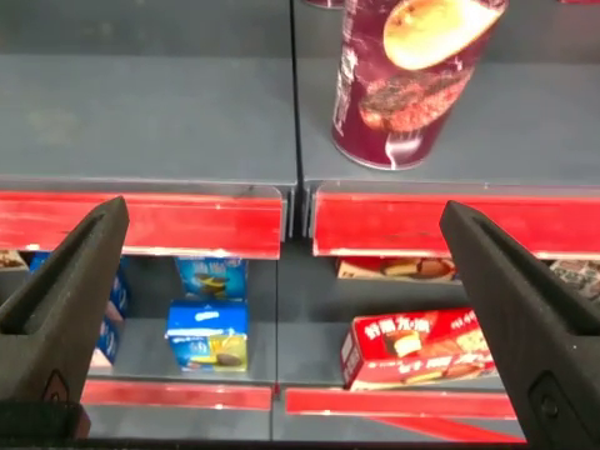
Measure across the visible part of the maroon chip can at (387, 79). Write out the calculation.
Physical span ≈ 6.7 cm
Opposite edges: (337, 74), (465, 87)
Span in the image = √((465 - 337)² + (87 - 74)²) = 129 px
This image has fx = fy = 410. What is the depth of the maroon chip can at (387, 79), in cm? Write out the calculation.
Distance = focal length × physical span / span in the image = 410 × 6.7 / 129 = 21.3 cm
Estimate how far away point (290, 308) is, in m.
0.640
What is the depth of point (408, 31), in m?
0.189
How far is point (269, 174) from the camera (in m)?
0.257
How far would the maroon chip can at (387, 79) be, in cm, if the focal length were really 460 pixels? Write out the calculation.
Distance = focal length × physical span / span in the image = 460 × 6.7 / 129 = 23.9 cm
